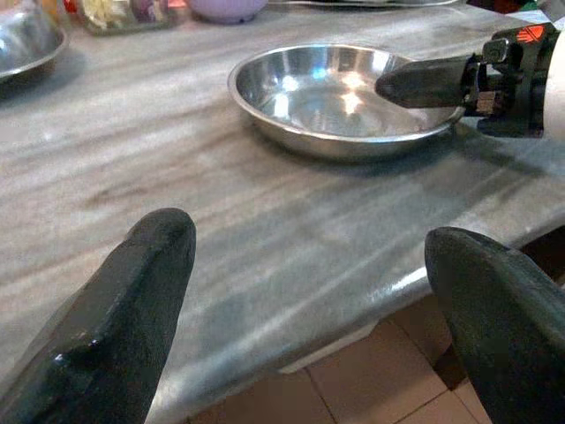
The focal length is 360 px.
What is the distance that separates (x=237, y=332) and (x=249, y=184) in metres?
0.09

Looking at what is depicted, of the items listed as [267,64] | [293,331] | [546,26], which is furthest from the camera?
[267,64]

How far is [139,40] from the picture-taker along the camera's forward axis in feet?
1.30

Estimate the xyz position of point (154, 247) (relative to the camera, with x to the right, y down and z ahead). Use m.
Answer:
(-0.027, 0.007, 0.075)

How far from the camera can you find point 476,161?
0.24 m

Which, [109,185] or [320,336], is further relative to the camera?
[109,185]

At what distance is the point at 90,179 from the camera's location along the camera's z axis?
0.21m

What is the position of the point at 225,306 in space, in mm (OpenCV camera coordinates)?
(-26, 40, 153)

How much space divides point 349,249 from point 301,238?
0.081 ft

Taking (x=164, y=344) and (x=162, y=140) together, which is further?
(x=162, y=140)

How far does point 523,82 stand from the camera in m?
0.20

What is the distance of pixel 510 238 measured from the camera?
19.0cm

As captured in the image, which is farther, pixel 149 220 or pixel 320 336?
pixel 320 336

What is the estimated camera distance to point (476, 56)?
218 mm

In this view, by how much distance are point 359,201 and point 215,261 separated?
8.8cm

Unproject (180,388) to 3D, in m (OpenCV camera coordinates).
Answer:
(-0.038, 0.063, 0.128)

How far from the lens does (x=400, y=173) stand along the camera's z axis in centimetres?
22.4

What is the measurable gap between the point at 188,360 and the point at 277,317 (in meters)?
0.04

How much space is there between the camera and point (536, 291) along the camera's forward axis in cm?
6.6

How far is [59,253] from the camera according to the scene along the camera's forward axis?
0.559 feet

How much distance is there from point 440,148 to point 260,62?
151 millimetres

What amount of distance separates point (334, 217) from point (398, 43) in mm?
318

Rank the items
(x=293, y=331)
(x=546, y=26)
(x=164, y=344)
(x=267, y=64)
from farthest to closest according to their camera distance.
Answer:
(x=267, y=64)
(x=546, y=26)
(x=293, y=331)
(x=164, y=344)
